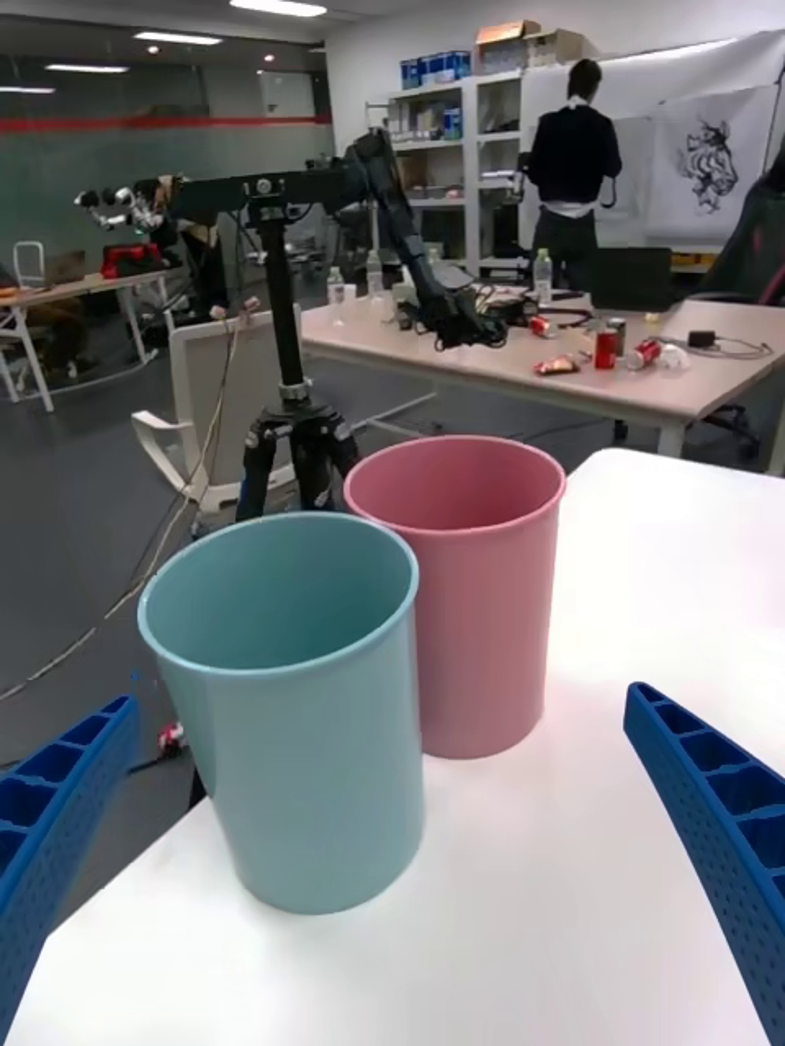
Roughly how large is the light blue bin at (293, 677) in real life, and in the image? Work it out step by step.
Actual span ~ 26.4 cm
Opposite edges: (249, 524), (392, 880)
Apparent span = sqrt((392 - 249)**2 + (880 - 524)**2) = 384 px
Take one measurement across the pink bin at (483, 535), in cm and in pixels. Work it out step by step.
Actual span ~ 25.9 cm
Opposite edges: (440, 439), (530, 729)
Apparent span = sqrt((530 - 440)**2 + (729 - 439)**2) = 304 px
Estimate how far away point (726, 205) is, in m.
5.254
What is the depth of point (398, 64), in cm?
708.6
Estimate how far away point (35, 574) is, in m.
2.507
